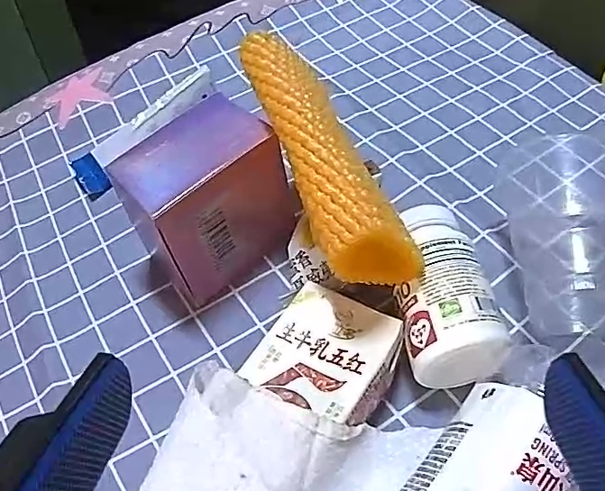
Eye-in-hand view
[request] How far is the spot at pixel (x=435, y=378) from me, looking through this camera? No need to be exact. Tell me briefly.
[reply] The camera is 24 cm from the spot at pixel (x=435, y=378).
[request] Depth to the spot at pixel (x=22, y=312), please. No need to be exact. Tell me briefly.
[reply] That's 32 cm.
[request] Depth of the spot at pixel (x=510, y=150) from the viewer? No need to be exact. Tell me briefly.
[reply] That's 35 cm.
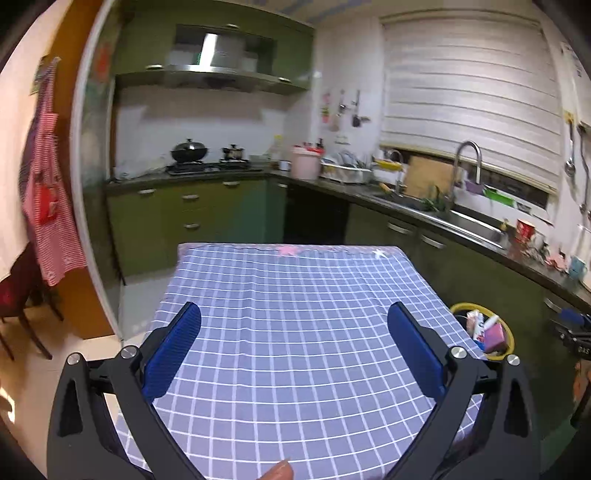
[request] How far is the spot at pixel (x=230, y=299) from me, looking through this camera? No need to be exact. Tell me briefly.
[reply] The camera is 42 cm from the spot at pixel (x=230, y=299).
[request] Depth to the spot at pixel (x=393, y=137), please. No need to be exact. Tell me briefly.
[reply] That's 149 cm.
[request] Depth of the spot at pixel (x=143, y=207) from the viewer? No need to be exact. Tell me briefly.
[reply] That's 133 cm.
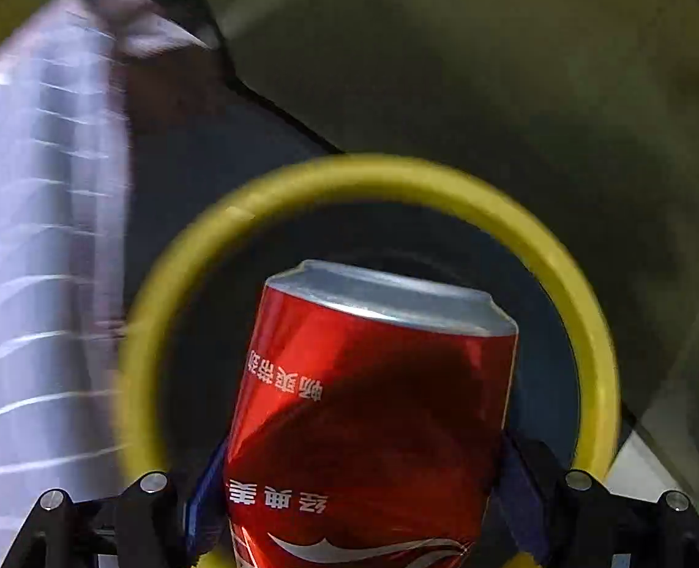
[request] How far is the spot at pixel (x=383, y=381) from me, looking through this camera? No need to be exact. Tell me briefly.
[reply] The camera is 7 cm from the spot at pixel (x=383, y=381).
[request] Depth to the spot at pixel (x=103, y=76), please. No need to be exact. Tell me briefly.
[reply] That's 17 cm.
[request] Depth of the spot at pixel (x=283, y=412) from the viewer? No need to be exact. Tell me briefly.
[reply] That's 8 cm.
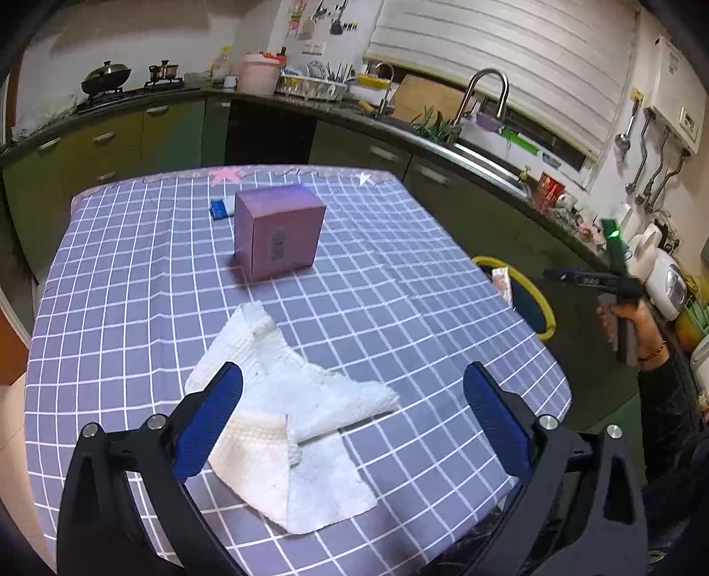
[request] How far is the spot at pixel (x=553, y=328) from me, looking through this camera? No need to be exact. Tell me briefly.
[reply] The camera is 44 cm from the spot at pixel (x=553, y=328).
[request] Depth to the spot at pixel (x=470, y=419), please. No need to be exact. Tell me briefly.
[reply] That's 21 cm.
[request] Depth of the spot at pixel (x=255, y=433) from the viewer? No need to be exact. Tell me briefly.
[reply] That's 13 cm.
